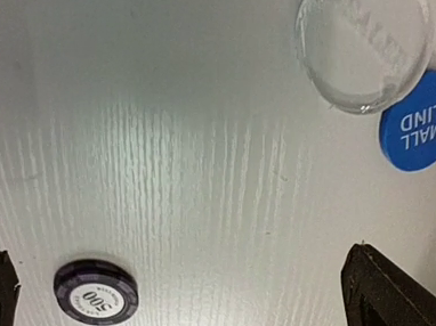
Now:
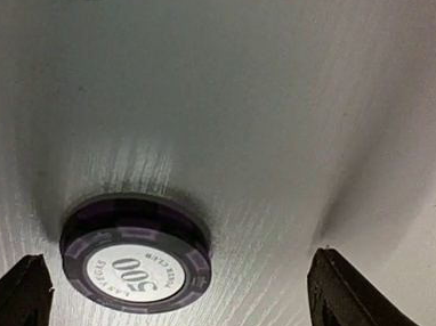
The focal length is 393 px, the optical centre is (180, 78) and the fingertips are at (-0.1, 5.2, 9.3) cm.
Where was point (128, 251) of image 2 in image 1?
[88, 288]
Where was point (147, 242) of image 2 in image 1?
[95, 281]
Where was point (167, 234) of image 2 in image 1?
[104, 275]
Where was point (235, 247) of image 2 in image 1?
[144, 275]
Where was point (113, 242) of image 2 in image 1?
[79, 284]
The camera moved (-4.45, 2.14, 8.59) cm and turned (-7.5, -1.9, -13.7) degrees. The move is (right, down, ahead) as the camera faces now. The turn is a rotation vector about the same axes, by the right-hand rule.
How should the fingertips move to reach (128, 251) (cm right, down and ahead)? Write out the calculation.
In image 1: (88, 288)
Lens distortion: too large to triangulate
Depth by eye ≈ 9.1 cm
Right of the camera ≈ -1.3 cm
Down from the camera ≈ 4.3 cm
Offset = (right, down, depth) - fingertips = (-1.3, 4.3, 9.1) - (-0.1, 5.2, 9.3) = (-1.2, -0.9, -0.2) cm
Between the fingers? yes
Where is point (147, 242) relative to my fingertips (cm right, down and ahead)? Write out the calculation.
In image 1: (95, 281)
Lens distortion: too large to triangulate
Depth by eye ≈ 8.9 cm
Right of the camera ≈ -0.8 cm
Down from the camera ≈ 4.0 cm
Offset = (right, down, depth) - fingertips = (-0.8, 4.0, 8.9) - (-0.1, 5.2, 9.3) = (-0.7, -1.2, -0.4) cm
Between the fingers? maybe
